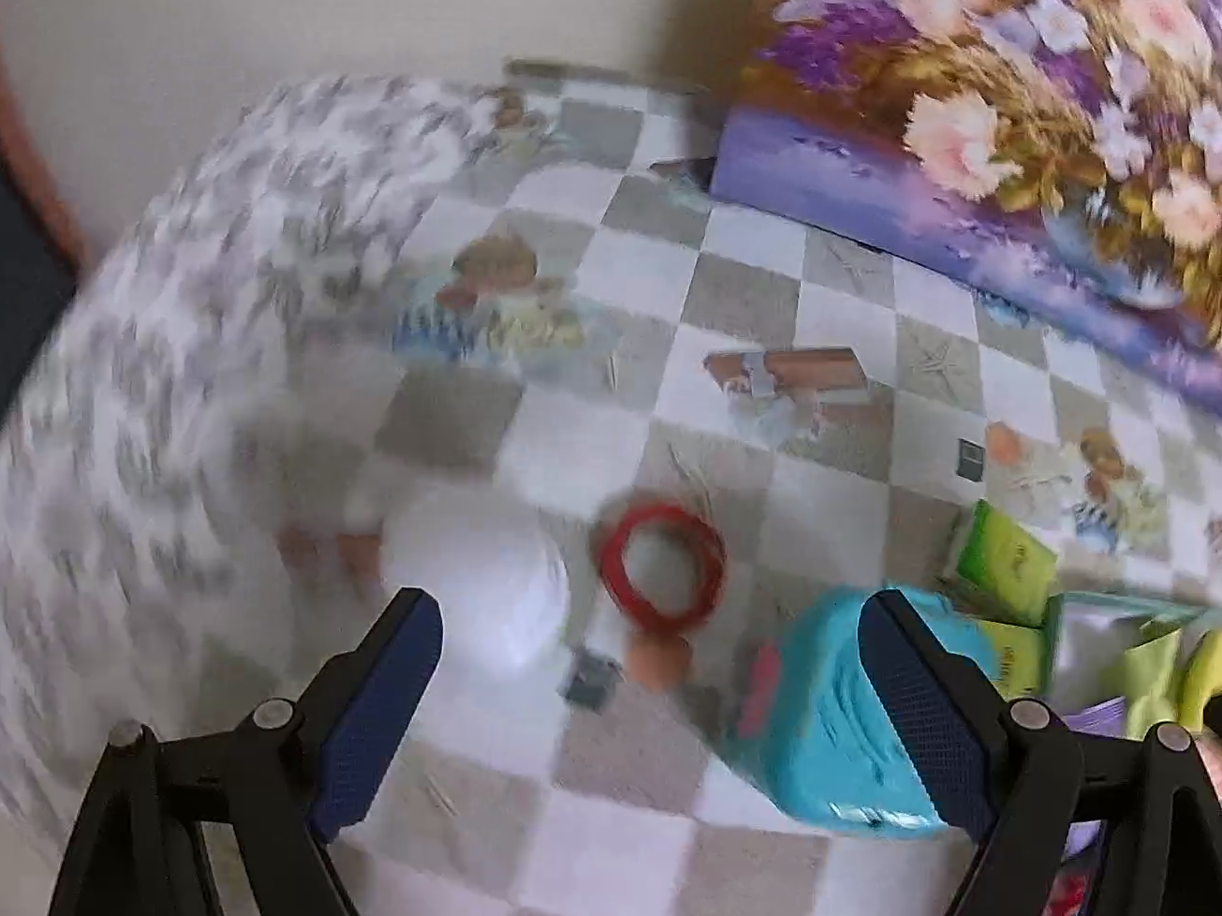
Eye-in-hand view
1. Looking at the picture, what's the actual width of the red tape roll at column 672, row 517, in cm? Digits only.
5.6
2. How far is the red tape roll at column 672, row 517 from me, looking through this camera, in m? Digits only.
0.259
